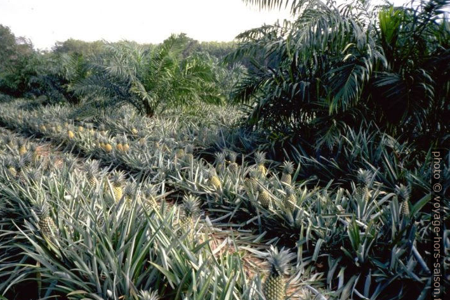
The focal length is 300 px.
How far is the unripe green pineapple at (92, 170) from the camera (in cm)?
304.7
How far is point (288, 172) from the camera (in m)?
3.135
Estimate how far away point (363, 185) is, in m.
2.578
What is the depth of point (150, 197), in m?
2.871
